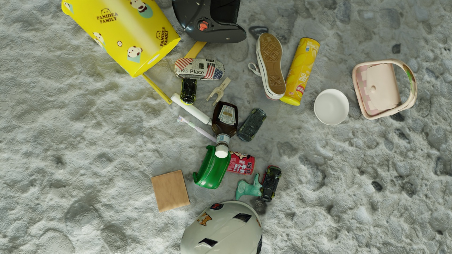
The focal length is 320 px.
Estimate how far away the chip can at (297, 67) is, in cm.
105.7
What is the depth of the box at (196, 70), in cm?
102.3
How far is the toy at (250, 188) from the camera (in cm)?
103.6
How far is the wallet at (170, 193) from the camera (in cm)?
102.3
